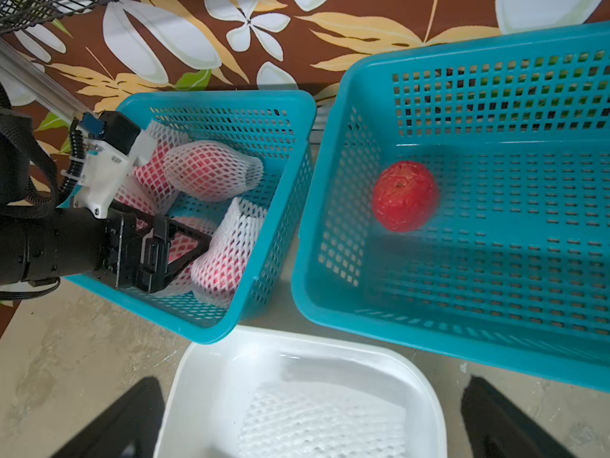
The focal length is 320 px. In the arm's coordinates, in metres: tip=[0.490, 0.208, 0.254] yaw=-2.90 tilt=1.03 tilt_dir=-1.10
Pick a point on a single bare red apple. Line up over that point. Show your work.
Single bare red apple: pixel (404, 197)
Going straight down, the gripper lands at: (401, 409)
Offset right in the image ≈ 0.032 m
Offset up in the image ≈ 0.164 m
Image right, in the arm's axes = (cos(yaw), sin(yaw)) = (cos(-2.90), sin(-2.90)) = (-0.971, -0.239)
Image up, in the arm's axes = (-sin(yaw), cos(yaw)) = (0.239, -0.971)
Move = offset right × image right + offset up × image up = 0.032 × (-0.971, -0.239) + 0.164 × (0.239, -0.971) = (0.008, -0.167) m
Target = tip + move = (0.490, 0.208) + (0.008, -0.167) = (0.498, 0.041) m
Length of the move = √(0.008² + (-0.167)²) = 0.167 m
Lined up before moving (within 0.02 m)? 0.167 ≥ 0.02, so no
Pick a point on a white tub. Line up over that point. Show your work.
White tub: pixel (197, 374)
Going straight down, the gripper lands at: (401, 409)
Offset right in the image ≈ -0.196 m
Offset up in the image ≈ 0.027 m
Image right, in the arm's axes = (cos(yaw), sin(yaw)) = (cos(-2.90), sin(-2.90)) = (-0.971, -0.239)
Image up, in the arm's axes = (-sin(yaw), cos(yaw)) = (0.239, -0.971)
Move = offset right × image right + offset up × image up = -0.196 × (-0.971, -0.239) + 0.027 × (0.239, -0.971) = (0.197, 0.021) m
Target = tip + move = (0.490, 0.208) + (0.197, 0.021) = (0.687, 0.229) m
Length of the move = √(0.197² + 0.021²) = 0.198 m
Lined up before moving (within 0.02 m)? 0.198 ≥ 0.02, so no
